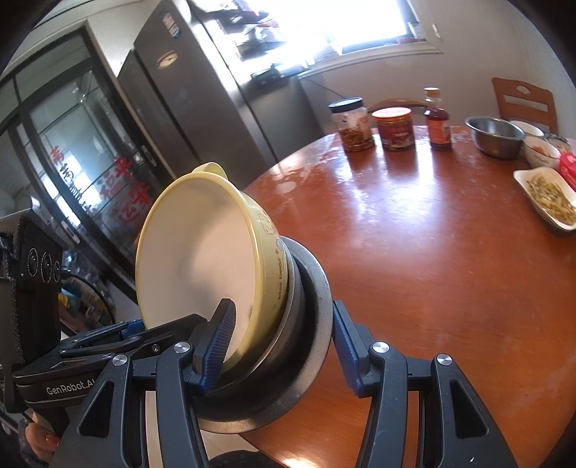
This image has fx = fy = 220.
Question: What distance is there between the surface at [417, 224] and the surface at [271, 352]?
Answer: About 29.4 cm, straight-line.

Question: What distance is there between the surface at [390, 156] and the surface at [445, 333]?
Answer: About 43.2 cm, straight-line.

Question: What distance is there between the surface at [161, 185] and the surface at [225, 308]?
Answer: About 181.4 cm, straight-line.

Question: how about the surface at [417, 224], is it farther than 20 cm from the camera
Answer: Yes

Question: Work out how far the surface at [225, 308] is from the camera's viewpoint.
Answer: 10.5 cm from the camera.

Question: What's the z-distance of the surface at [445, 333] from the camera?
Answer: Looks like 17.1 cm.

